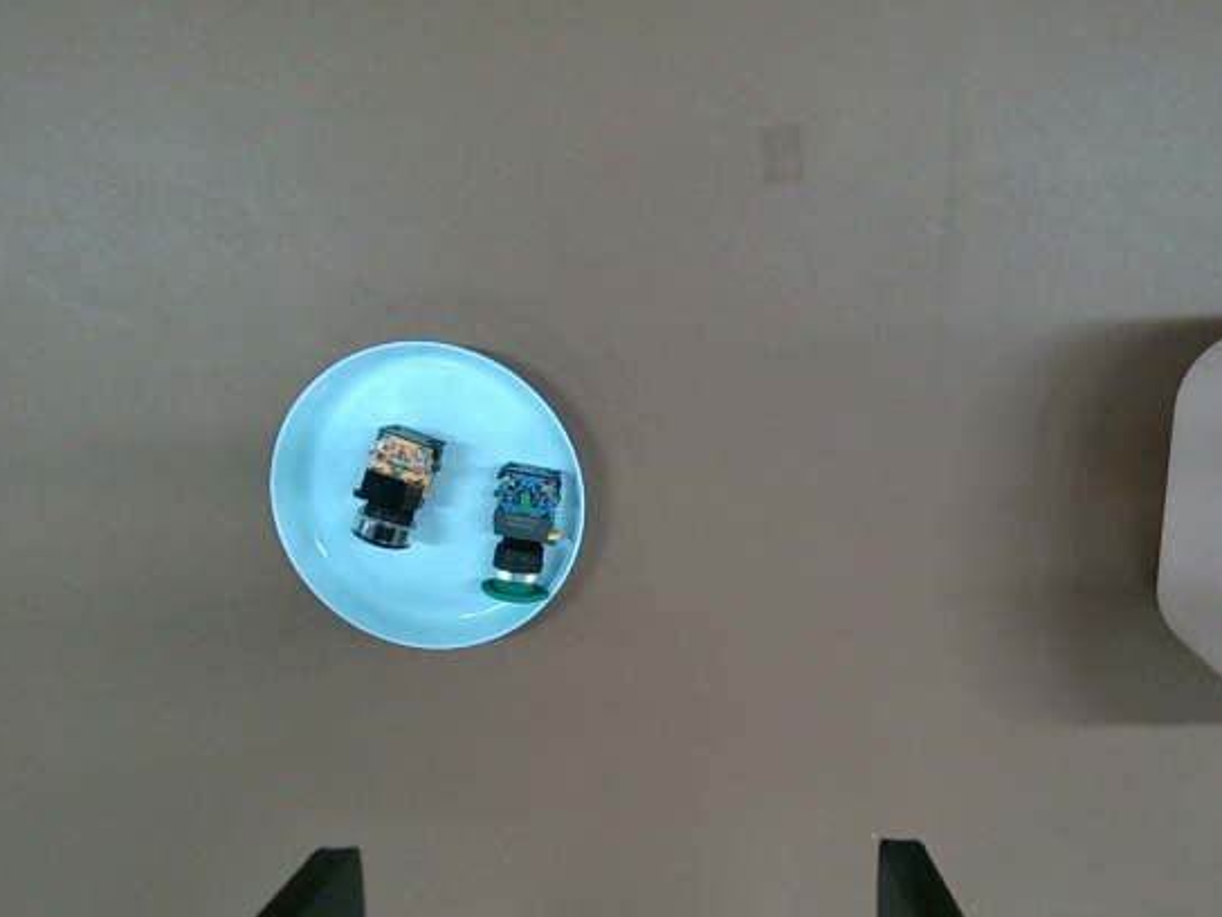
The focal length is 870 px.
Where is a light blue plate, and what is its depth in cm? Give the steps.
Pixel: (416, 598)
Opposite edges: (426, 342), (426, 646)
Size in the image = 646 - 342 = 304 px
Physical size ~ 18.3 cm
Distance = focal length * physical size / size in the image = 870 * 18.3 / 304 = 52.4 cm
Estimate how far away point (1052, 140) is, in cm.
47.3
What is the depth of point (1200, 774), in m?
0.57
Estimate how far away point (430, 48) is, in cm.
46.4
